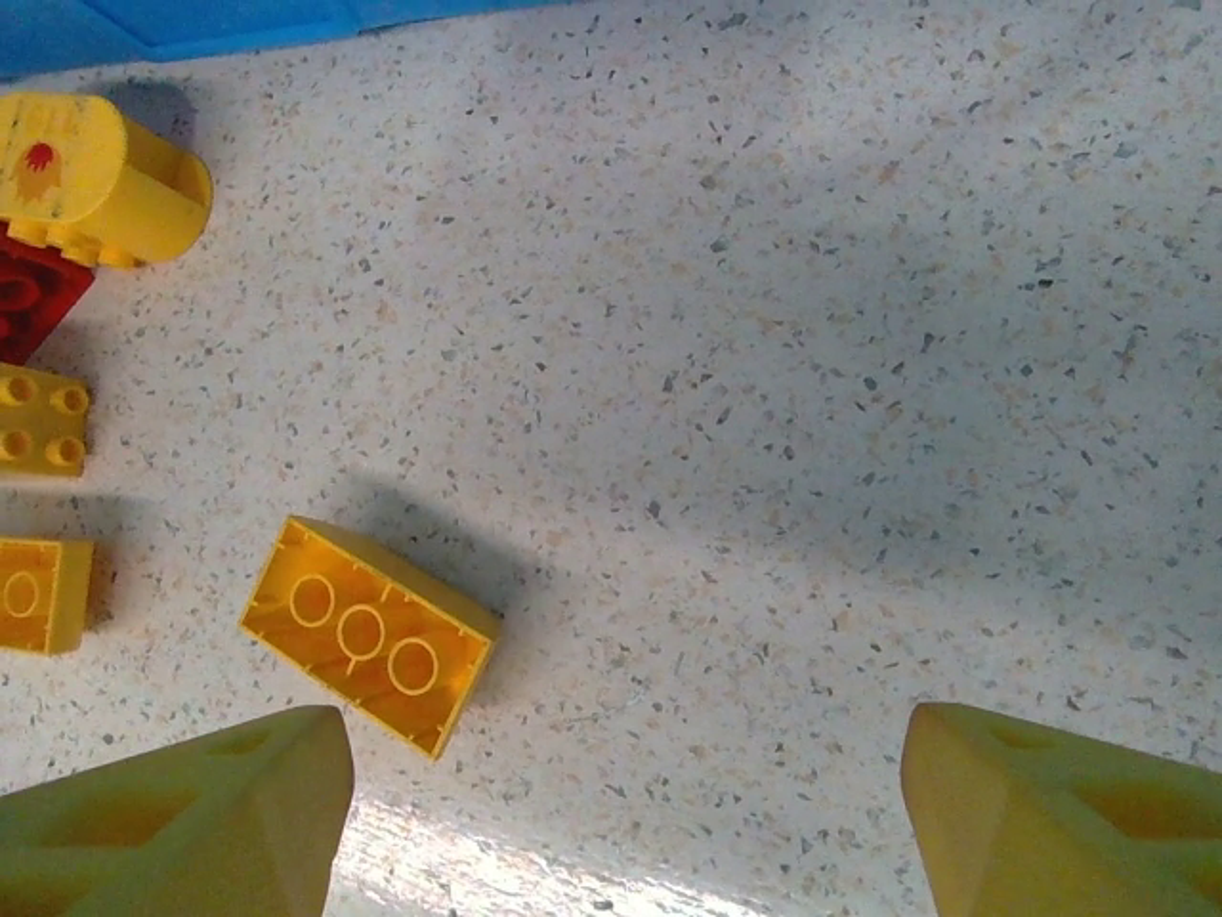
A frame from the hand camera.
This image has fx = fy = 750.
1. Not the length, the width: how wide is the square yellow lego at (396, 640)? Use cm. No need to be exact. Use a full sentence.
The square yellow lego at (396, 640) is approximately 3 cm in width.
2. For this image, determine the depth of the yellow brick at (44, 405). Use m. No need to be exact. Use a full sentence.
The range from the camera to the yellow brick at (44, 405) is 0.23 m.
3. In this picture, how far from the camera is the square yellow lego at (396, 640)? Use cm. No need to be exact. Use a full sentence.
The z-distance from the camera to the square yellow lego at (396, 640) is 18 cm.
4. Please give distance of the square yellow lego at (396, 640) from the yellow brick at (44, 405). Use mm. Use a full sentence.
The estimated distance from the yellow brick at (44, 405) to the square yellow lego at (396, 640) is 143 mm.
